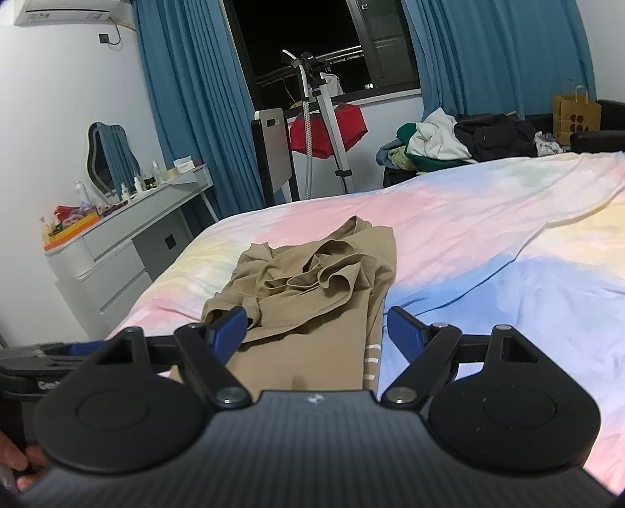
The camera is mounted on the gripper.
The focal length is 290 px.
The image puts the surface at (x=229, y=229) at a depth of 0.7 m.
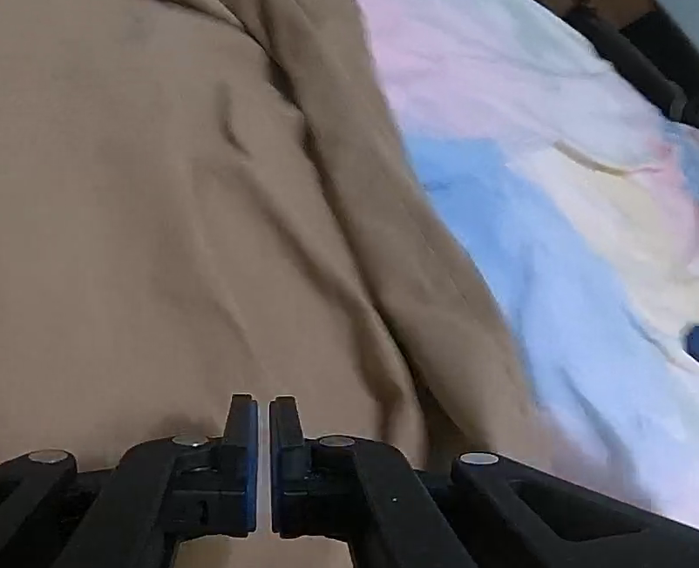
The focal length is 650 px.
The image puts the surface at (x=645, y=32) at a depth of 1.8 m.
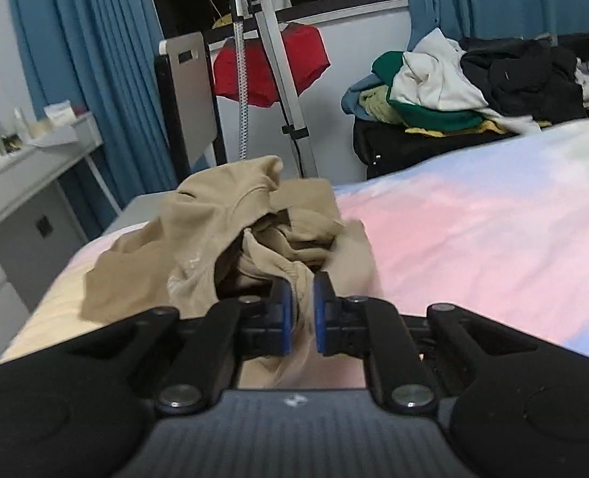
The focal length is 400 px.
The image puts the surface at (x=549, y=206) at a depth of 0.4 m.
